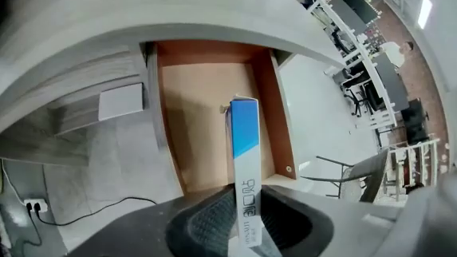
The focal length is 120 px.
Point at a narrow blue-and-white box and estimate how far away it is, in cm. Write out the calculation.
Pixel: (243, 121)
Endpoints: (234, 172), (260, 171)
Apparent span = sqrt((260 - 234)^2 + (172 - 171)^2) = 26 px
Real span ≈ 2.0 cm
Distance from the camera = focal length * real span / apparent span = 120 * 2.0 / 26 = 9.2 cm
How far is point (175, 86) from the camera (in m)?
0.193
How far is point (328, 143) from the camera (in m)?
1.372
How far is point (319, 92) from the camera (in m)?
1.558
